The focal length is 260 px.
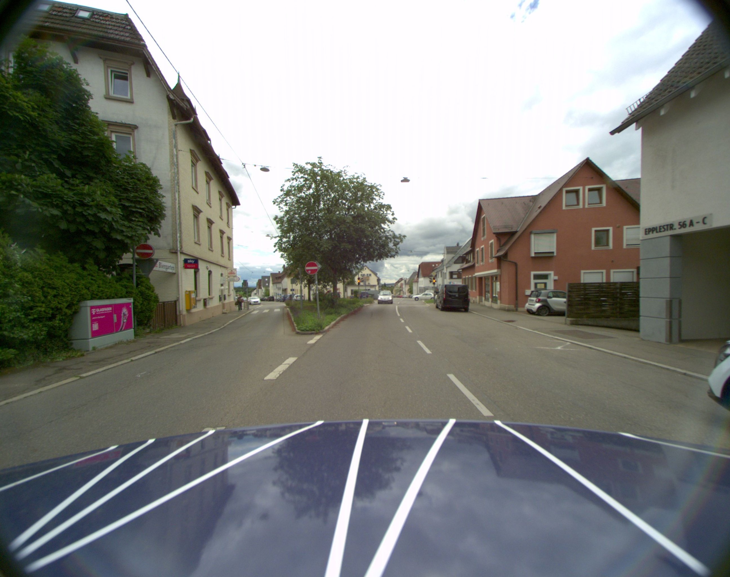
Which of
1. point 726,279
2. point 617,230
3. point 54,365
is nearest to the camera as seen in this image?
point 54,365

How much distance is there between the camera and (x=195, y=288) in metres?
16.3

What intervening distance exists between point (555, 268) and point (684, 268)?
10.7 meters

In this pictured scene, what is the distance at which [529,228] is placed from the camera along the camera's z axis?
1696 centimetres

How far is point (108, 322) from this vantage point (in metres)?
8.29

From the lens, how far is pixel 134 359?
24.1 ft

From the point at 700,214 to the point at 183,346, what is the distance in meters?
15.3

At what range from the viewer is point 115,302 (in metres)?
8.79

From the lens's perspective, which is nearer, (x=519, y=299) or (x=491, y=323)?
(x=491, y=323)

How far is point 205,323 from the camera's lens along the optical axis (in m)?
15.8

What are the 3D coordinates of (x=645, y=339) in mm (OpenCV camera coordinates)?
(8018, 1387, 7358)

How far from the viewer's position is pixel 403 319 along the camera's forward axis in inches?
533

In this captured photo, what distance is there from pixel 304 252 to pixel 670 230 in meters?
17.0

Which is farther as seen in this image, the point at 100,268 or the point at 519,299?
the point at 519,299

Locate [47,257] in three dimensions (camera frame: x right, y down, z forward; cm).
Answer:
(-963, -103, 774)

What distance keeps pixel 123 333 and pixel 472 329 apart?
508 inches

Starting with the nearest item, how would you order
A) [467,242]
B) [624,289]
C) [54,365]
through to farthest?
[54,365], [624,289], [467,242]

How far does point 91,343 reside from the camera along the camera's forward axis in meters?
7.67

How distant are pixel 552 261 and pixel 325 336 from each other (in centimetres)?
1625

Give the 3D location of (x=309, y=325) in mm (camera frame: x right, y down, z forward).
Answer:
(-2300, 1381, 10435)

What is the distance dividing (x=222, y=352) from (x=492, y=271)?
19923 mm

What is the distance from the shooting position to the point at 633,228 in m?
16.1

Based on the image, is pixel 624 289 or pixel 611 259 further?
pixel 611 259
